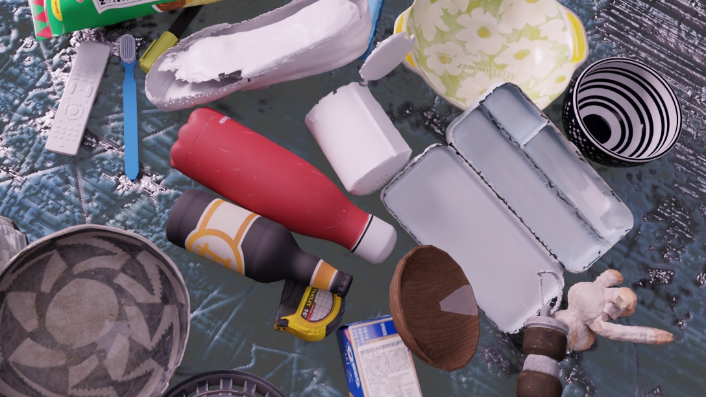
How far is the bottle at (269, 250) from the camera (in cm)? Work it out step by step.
Opposite edges: (171, 210), (349, 289)
True span across the view ≈ 18.8 cm
Span in pixels = √((349 - 171)² + (289 - 210)²) = 195 px
Focal length ≈ 600 px
Distance from the camera = focal length × true span / span in pixels = 600 × 18.8 / 195 = 57.8 cm
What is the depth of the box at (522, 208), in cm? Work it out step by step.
Opposite edges: (454, 119), (589, 267)
True span across the view ≈ 20.6 cm
Span in pixels = √((589 - 454)² + (267 - 119)²) = 200 px
Distance from the camera = focal length × true span / span in pixels = 600 × 20.6 / 200 = 61.8 cm
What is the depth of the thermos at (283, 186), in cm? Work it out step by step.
Opposite edges: (179, 130), (393, 250)
True span across the view ≈ 24.6 cm
Span in pixels = √((393 - 179)² + (250 - 130)²) = 245 px
Distance from the camera = focal length × true span / span in pixels = 600 × 24.6 / 245 = 60.2 cm
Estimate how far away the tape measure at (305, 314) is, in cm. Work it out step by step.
Opposite edges: (279, 305), (341, 322)
True span across the view ≈ 6.3 cm
Span in pixels = √((341 - 279)² + (322 - 305)²) = 64 px
Distance from the camera = focal length × true span / span in pixels = 600 × 6.3 / 64 = 59.1 cm
